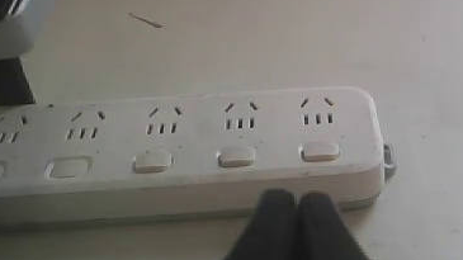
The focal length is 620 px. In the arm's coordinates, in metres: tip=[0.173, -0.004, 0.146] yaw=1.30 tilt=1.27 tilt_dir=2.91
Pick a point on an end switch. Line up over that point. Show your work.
End switch: pixel (321, 151)
Going straight down, the gripper lands: below the image
Gap right in the image ~ 0.002 m
Gap up in the image ~ 0.128 m
Image right, in the arm's axes = (cos(yaw), sin(yaw)) = (cos(1.30), sin(1.30)) = (0.267, 0.964)
Image up, in the arm's axes = (-sin(yaw), cos(yaw)) = (-0.964, 0.267)
Move = gap right * image right + gap up * image up = 0.002 * (0.267, 0.964) + 0.128 * (-0.964, 0.267) = (-0.123, 0.036) m
Target = tip + move = (0.173, -0.004) + (-0.123, 0.036) = (0.050, 0.032) m
Distance to move = sqrt((-0.123)**2 + 0.036**2) = 0.128 m
Lined up already (within 0.02 m)? 0.128 >= 0.02, so no
